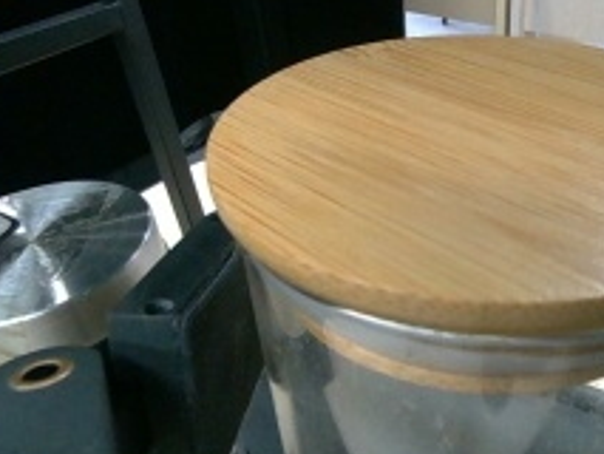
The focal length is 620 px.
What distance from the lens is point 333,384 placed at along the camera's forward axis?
0.07m

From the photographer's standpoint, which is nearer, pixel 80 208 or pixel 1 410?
pixel 1 410

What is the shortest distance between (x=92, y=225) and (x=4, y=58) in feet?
0.31

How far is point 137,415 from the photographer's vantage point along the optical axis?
2.94 inches

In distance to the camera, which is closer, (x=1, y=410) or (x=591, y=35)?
(x=1, y=410)

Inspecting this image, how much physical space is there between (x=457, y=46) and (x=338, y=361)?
0.06 meters

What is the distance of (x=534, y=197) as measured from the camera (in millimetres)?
62

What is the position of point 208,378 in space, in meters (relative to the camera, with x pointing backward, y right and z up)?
(-0.077, -0.010, -0.018)

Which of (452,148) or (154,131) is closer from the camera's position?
(452,148)

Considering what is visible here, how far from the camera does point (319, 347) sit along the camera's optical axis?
0.06 m

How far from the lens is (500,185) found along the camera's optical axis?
0.211 feet

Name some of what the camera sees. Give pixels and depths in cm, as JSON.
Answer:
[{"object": "round wooden lid", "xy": [497, 177], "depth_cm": 6.6}]

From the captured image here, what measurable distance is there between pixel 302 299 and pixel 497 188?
0.02 meters

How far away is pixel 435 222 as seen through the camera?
6.1 centimetres

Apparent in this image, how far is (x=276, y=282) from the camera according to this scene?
6.3 cm

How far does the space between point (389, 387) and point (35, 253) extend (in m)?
0.12

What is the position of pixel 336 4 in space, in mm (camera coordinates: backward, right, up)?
(-1225, 70, 447)

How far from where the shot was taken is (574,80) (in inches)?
3.24
